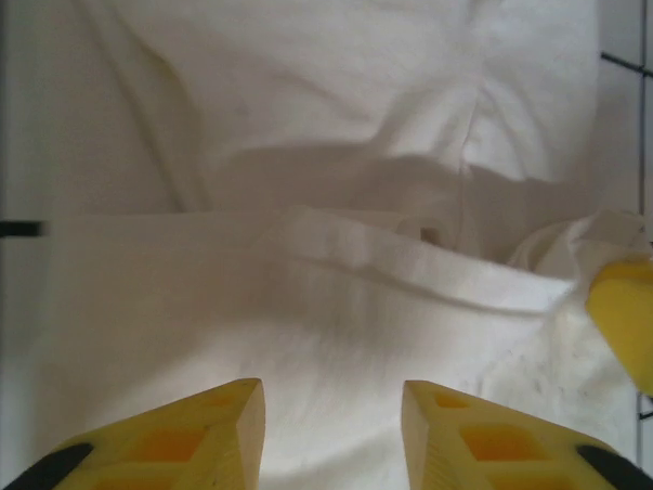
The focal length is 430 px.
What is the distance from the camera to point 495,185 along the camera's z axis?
0.605ft

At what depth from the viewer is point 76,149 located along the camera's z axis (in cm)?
11.0

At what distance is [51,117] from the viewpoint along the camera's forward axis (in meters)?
0.107

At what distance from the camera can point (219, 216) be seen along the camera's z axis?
124 mm

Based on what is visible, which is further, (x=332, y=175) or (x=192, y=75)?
(x=332, y=175)

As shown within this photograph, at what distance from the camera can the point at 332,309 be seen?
121 millimetres

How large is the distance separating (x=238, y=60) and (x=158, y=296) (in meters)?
0.074

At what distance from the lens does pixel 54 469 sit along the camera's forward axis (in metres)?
0.058

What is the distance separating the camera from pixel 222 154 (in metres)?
0.128

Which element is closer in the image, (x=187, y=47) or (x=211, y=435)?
(x=211, y=435)

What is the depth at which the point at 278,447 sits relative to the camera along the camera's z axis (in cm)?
12.1

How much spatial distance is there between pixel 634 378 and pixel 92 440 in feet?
0.502

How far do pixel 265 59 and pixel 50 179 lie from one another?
0.071 meters

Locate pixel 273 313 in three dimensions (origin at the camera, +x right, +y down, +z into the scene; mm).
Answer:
(-14, 19, 117)

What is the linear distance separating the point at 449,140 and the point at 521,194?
0.156ft

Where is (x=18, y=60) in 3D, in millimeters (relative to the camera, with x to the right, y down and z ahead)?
(-75, -45, 104)

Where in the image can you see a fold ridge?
(416, 266)

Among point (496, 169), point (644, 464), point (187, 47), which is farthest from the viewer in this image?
point (644, 464)
